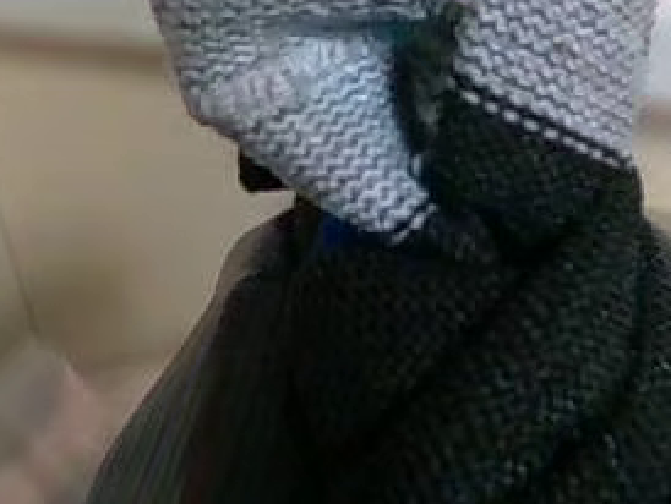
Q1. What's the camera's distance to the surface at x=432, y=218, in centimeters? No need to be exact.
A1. 6 cm

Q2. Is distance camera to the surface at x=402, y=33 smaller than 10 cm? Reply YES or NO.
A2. YES

